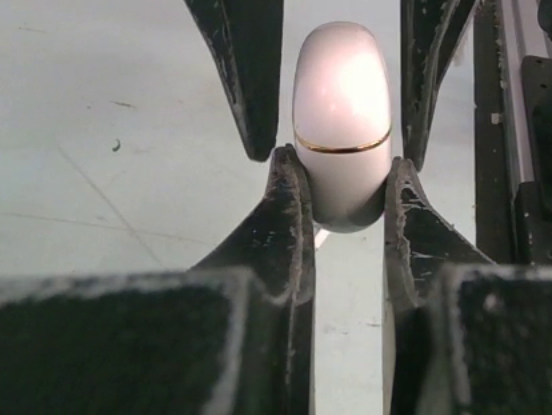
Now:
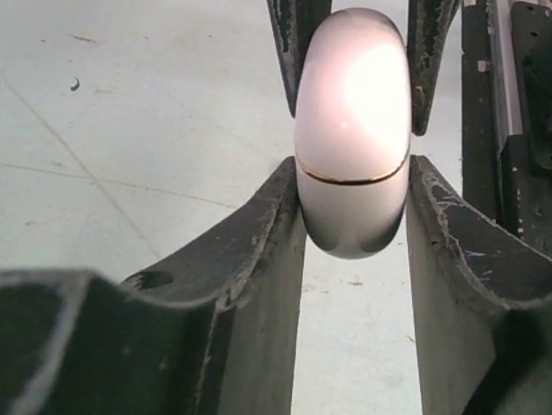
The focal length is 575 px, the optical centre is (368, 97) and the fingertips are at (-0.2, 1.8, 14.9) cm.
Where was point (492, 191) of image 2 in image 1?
[507, 237]
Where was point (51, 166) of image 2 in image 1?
[94, 219]
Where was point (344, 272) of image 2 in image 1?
[363, 315]
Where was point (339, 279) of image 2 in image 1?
[358, 321]
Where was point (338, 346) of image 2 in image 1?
[357, 385]
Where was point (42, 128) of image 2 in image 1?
[86, 186]
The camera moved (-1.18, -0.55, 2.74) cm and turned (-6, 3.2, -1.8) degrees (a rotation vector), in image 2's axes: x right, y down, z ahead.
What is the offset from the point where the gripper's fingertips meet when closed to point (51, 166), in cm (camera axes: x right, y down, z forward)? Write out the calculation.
Match in image 1: (94, 219)
Lens distortion: small
Without the rotation = (94, 219) rotated by (6, -3.2, 1.8) degrees = (55, 151)
Parallax in y = 151 - 166 = -15 px
Pixels from centre = 151 - 97 = 54 px
Depth = (focal length * move down - pixels from centre * move ahead) / parallax = (575 * (-0.55) - 54 * 2.74) / (-15) = (-316.25 - 147.96) / (-15) = -464.21 / (-15) = 30.9 cm
Right of the camera ~ -17.2 cm
Down from the camera ~ 3.7 cm
From the fingertips = (right, down, depth) - fingertips = (-17.2, 3.7, 30.9) - (-0.2, 1.8, 14.9) = (-17.0, 1.9, 16.0) cm
If I closed now, would that point be between the fingertips? no
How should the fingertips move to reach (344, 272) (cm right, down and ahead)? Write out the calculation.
Match in image 1: (363, 315)
Lens distortion: small
Without the rotation = (363, 315) rotated by (6, -3.2, 1.8) degrees = (326, 248)
Parallax in y = 248 - 272 = -24 px
Pixels from centre = 248 - 97 = 151 px
Depth = (focal length * move down - pixels from centre * move ahead) / parallax = (575 * (-0.55) - 151 * 2.74) / (-24) = (-316.25 - 413.74) / (-24) = -729.99 / (-24) = 30.4 cm
Right of the camera = (x - centre x) * depth / focal length = (344 - 368) * 30.4 / 575 = -1.3 cm
Down from the camera = (y - centre y) * depth / focal length = (272 - 97) * 30.4 / 575 = 9.3 cm
From the fingertips = (right, down, depth) - fingertips = (-1.3, 9.3, 30.4) - (-0.2, 1.8, 14.9) = (-1.1, 7.5, 15.5) cm
If I closed now, would that point be between the fingertips? no
